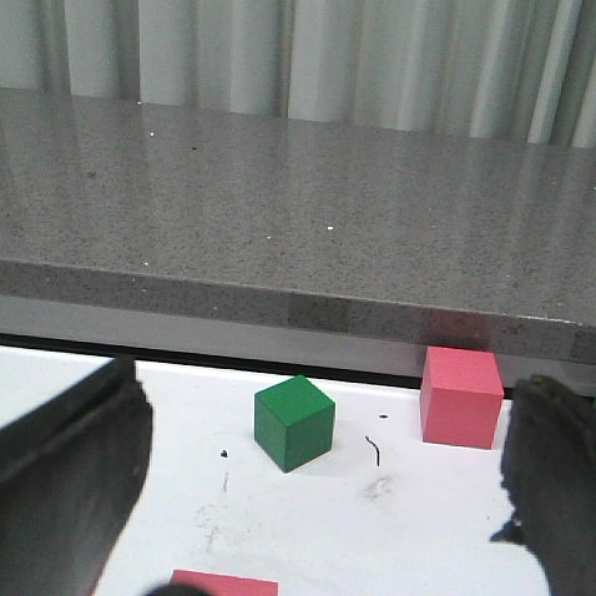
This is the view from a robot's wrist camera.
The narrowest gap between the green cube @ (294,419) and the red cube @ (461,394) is 0.078 m.
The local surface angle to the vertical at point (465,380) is 90°.
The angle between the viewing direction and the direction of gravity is 59°.
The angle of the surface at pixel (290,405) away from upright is 89°.
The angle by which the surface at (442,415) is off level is 89°.
